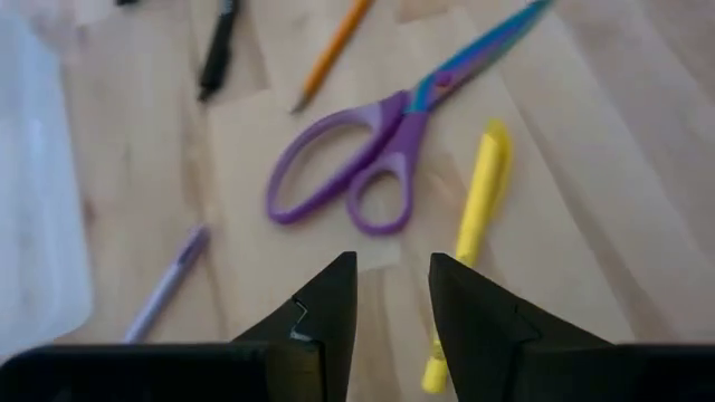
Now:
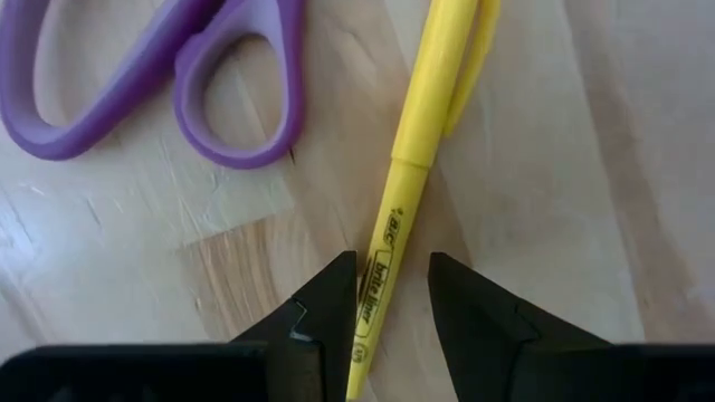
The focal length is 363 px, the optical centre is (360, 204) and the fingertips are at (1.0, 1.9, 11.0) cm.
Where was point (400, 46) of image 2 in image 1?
[462, 182]
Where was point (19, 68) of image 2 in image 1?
[275, 180]
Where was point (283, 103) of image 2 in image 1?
[402, 202]
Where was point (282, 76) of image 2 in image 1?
[402, 189]
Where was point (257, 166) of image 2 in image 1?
[384, 234]
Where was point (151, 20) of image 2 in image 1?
[342, 163]
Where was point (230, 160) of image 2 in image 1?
[370, 228]
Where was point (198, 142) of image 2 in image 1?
[355, 218]
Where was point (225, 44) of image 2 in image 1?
[375, 174]
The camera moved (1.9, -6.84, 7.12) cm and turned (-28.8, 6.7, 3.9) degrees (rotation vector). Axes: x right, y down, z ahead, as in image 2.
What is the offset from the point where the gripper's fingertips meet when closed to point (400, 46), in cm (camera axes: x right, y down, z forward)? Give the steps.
Match in image 1: (462, 182)
Lens distortion: small
Corrected for the turn = (462, 182) rotated by (28.8, -6.7, -3.9) degrees = (422, -29)
Shift in y = -29 - 46 = -75 px
Pixels from centre = -29 - 204 = -233 px
Depth = (focal length * move down - pixels from centre * move ahead) / shift = (363 * (-6.84) - (-233) * 7.12) / (-75) = (-2482.92 - (-1658.96)) / (-75) = -823.96 / (-75) = 11.0 cm
Right of the camera = (x - centre x) * depth / focal length = (400 - 360) * 11.0 / 363 = 1.2 cm
Down from the camera = (y - centre y) * depth / focal length = (46 - 204) * 11.0 / 363 = -4.8 cm
Offset = (right, down, depth) - fingertips = (1.2, -4.8, 11.0) - (1.0, 1.9, 11.0) = (0.2, -6.7, 0.0) cm
Between the fingers? no
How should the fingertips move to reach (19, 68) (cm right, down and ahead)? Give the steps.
Match in image 1: (275, 180)
Lens distortion: small
Corrected for the turn = (275, 180) rotated by (28.8, -6.7, -3.9) degrees = (198, -24)
Shift in x = 198 - 19 = 179 px
Pixels from centre = 198 - 360 = -162 px
Depth = (focal length * move right - pixels from centre * move ahead) / shift = (363 * 1.9 - (-162) * 7.12) / 179 = (689.7 - (-1153.44)) / 179 = 1843.14 / 179 = 10.3 cm
Right of the camera = (x - centre x) * depth / focal length = (19 - 360) * 10.3 / 363 = -9.7 cm
Down from the camera = (y - centre y) * depth / focal length = (68 - 204) * 10.3 / 363 = -3.9 cm
Offset = (right, down, depth) - fingertips = (-9.7, -3.9, 10.3) - (1.0, 1.9, 11.0) = (-10.7, -5.8, -0.7) cm
Between the fingers? no
